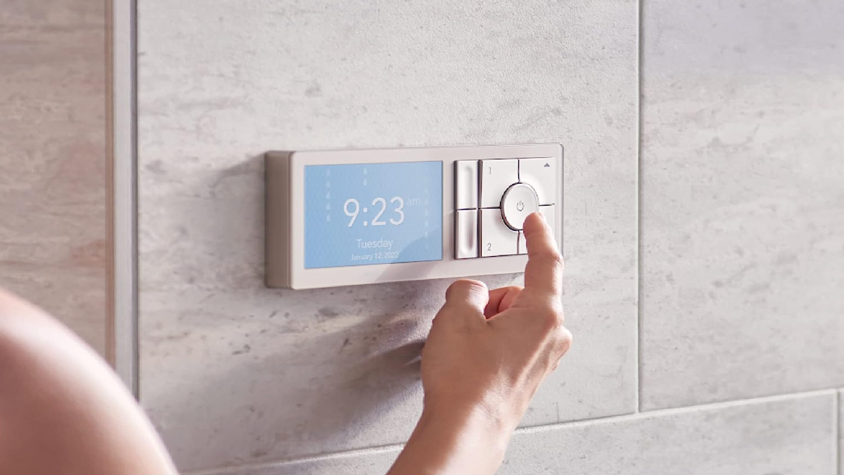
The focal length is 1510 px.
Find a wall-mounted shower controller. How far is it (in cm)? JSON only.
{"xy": [405, 212], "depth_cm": 85.3}
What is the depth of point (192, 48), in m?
0.810
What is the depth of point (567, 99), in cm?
91.7
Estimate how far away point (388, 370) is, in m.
0.880
